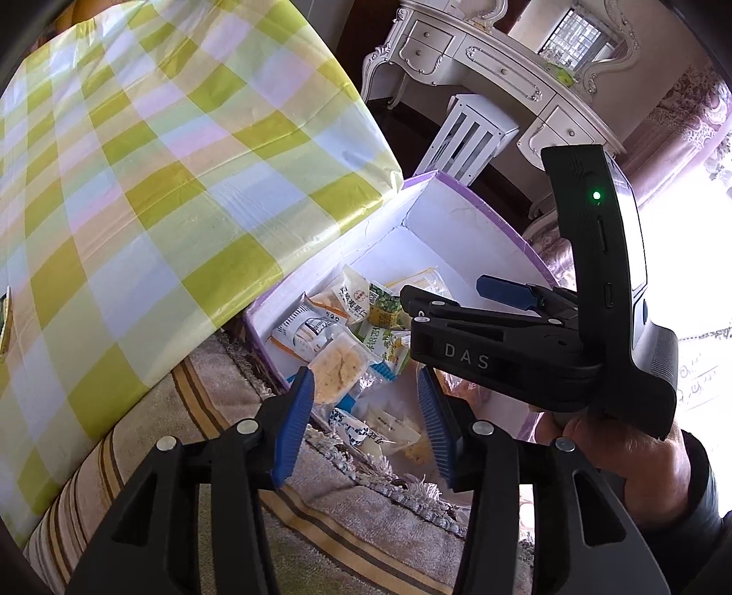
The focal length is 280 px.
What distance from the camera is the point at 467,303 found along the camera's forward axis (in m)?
0.396

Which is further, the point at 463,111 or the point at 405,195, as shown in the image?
the point at 463,111

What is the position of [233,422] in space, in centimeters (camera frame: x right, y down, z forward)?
(-6.5, 5.7, 11.8)

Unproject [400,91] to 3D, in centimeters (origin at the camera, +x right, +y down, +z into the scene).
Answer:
(21.5, -135.1, 140.9)

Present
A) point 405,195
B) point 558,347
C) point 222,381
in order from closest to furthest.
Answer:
point 558,347
point 222,381
point 405,195

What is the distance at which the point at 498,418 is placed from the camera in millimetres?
263

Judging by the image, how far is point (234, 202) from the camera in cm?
17.8

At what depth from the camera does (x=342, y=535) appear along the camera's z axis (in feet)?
0.274

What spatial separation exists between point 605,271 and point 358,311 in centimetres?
25.2

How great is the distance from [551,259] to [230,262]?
1.212 meters

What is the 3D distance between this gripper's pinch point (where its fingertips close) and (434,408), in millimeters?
45

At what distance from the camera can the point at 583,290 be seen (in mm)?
79

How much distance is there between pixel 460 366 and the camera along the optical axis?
0.110m

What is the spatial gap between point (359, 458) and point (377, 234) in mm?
274

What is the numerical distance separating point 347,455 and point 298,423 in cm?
6.1

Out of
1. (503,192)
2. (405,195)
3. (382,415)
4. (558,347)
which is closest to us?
(558,347)

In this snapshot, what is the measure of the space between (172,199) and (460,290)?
1.232ft

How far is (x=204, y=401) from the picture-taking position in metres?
0.125

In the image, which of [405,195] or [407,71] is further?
[407,71]

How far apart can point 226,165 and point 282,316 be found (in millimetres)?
154

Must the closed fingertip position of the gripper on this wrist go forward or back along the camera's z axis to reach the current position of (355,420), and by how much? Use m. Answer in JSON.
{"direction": "forward", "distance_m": 0.097}

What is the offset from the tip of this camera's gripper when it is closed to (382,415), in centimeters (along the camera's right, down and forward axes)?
(1.5, 7.6, 13.7)

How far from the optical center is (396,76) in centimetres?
130.4

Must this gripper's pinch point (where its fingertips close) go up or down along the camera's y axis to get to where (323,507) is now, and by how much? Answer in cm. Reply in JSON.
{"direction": "down", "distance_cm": 4.8}

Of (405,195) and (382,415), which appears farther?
(405,195)

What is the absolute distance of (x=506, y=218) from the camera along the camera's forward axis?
145.0 centimetres

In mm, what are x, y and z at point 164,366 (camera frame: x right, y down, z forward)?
(-115, 35, 127)
